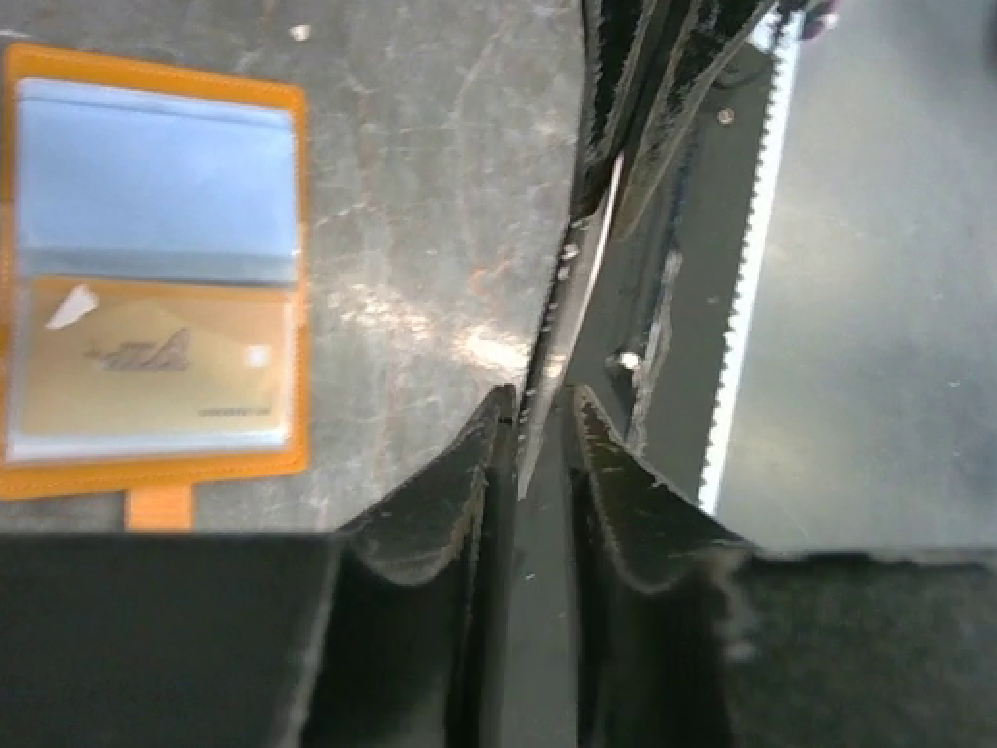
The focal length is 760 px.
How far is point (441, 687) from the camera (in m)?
0.058
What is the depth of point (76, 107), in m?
0.269
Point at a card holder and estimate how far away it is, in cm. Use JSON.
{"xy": [151, 327], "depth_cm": 27.3}
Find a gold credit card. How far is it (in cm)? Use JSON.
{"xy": [120, 358], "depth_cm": 26.7}
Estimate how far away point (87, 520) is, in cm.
26.4
